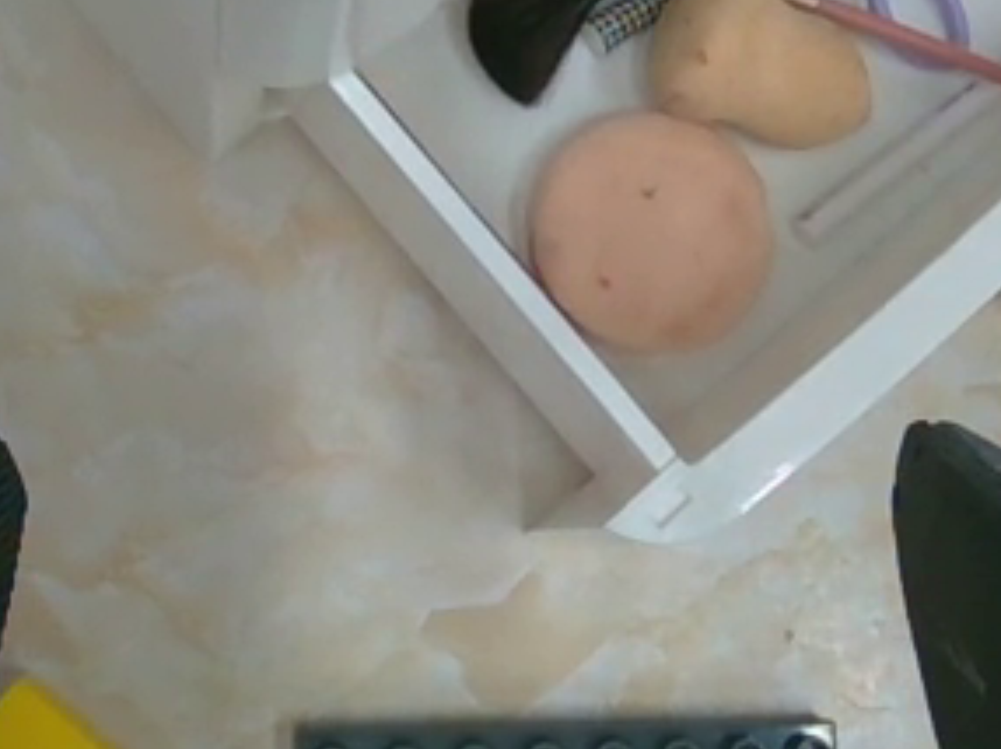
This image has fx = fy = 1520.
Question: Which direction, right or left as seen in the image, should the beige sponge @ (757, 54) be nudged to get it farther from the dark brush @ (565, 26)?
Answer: Right.

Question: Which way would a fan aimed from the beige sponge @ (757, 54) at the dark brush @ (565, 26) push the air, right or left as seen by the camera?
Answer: Left.

